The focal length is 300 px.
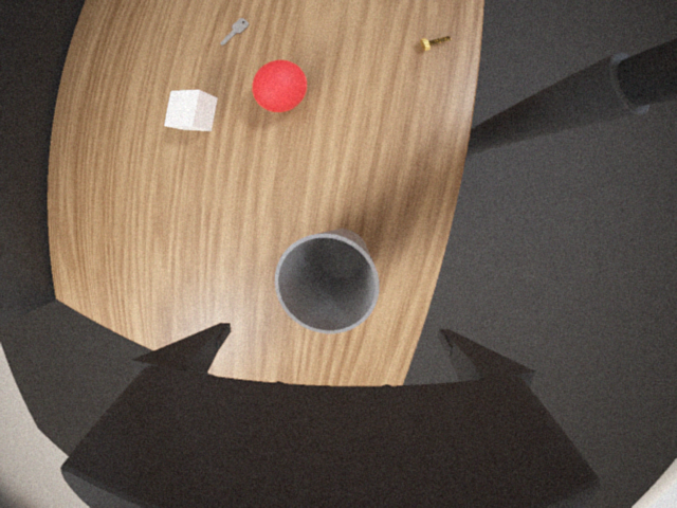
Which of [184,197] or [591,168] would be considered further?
[591,168]

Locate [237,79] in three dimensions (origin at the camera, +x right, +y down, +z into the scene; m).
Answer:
(-0.120, -0.206, 0.301)

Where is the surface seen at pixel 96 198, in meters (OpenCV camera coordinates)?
(-0.385, -0.089, 0.365)

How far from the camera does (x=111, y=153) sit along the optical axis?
34.4 centimetres

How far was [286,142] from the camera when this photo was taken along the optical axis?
0.313 metres

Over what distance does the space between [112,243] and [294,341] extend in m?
0.324

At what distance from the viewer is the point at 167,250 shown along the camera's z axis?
365mm

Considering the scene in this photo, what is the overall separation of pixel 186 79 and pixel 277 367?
40.2 cm

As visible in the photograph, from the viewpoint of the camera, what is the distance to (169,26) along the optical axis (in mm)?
290

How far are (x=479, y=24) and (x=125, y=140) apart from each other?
0.490m

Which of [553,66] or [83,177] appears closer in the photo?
[83,177]

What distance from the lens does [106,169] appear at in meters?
0.352

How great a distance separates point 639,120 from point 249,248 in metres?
1.799

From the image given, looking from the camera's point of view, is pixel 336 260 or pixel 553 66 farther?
pixel 553 66

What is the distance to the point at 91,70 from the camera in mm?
316

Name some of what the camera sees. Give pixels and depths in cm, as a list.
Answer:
- cup (328, 282): 32.3 cm
- bolt (433, 41): 25.6 cm
- key (236, 29): 28.2 cm
- ball (279, 86): 24.8 cm
- cube (190, 110): 27.5 cm

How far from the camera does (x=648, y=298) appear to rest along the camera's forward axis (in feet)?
3.375

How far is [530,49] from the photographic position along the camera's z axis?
882mm
